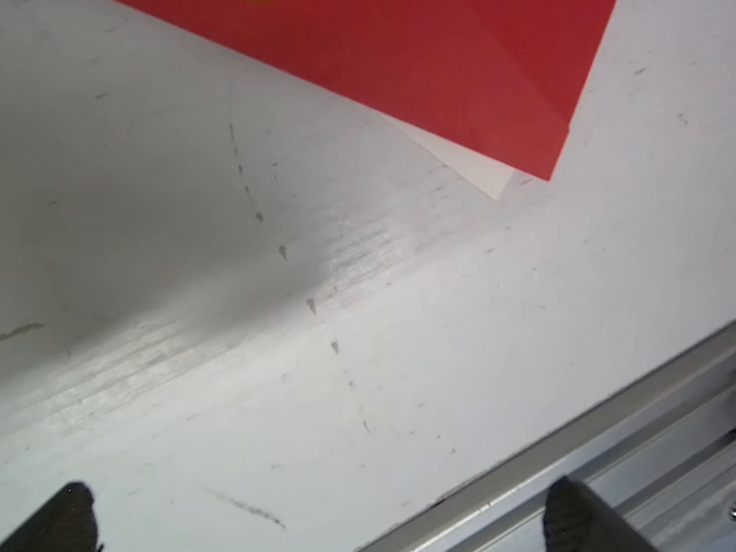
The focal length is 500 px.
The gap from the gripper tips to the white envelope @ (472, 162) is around 10 centimeters.
